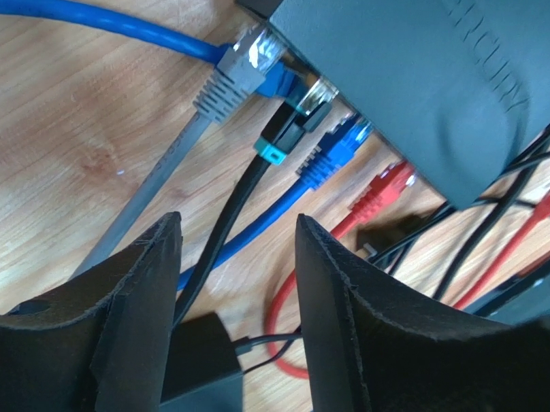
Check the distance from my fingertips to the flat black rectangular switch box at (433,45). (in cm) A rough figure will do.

about 9 centimetres

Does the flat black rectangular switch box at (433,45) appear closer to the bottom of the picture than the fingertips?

no

